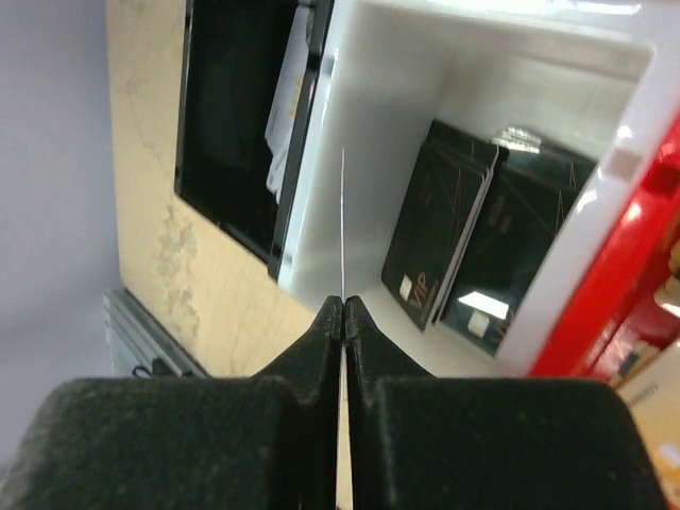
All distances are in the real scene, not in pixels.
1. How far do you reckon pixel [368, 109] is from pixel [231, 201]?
About 15.7 centimeters.
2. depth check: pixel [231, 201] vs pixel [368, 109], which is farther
Pixel [231, 201].
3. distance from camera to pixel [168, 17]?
About 40.9 centimeters.
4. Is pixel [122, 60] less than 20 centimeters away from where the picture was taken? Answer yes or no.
No.
